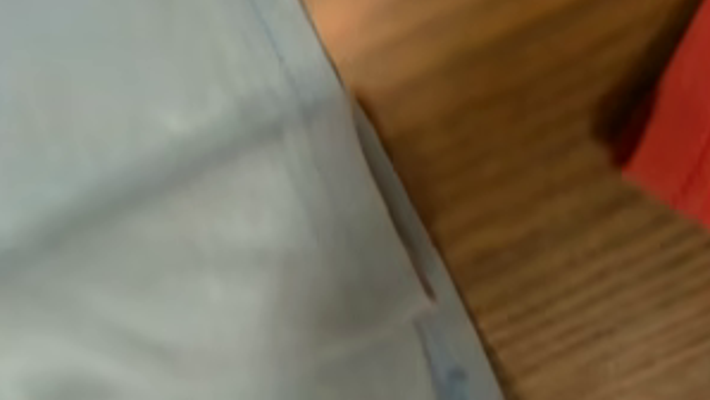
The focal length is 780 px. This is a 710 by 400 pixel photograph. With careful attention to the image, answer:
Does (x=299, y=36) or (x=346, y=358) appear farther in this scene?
(x=346, y=358)

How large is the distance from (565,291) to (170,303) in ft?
0.296

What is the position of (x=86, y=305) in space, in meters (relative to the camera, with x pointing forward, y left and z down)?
(0.183, 0.065, 0.026)

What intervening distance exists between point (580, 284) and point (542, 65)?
0.049 m

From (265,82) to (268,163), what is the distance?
0.018 metres

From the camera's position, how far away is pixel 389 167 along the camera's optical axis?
167mm

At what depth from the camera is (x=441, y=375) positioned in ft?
0.590

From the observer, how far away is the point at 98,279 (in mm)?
181

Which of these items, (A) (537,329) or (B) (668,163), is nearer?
(B) (668,163)

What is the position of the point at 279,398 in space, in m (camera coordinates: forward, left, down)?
(0.186, 0.018, 0.048)

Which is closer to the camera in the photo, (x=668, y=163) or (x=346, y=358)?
(x=668, y=163)

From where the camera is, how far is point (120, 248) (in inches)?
7.00

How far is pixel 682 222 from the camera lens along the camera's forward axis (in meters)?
0.165

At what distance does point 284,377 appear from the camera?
0.603 feet

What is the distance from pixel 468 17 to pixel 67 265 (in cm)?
10.7

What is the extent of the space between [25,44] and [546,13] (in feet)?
0.362

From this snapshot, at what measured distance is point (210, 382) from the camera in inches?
7.32

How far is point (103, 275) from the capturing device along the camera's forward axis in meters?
0.180

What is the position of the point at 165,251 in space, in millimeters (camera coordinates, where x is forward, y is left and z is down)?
(177, 44, 12)

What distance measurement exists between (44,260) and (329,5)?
9.1 cm

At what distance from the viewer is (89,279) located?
0.594ft
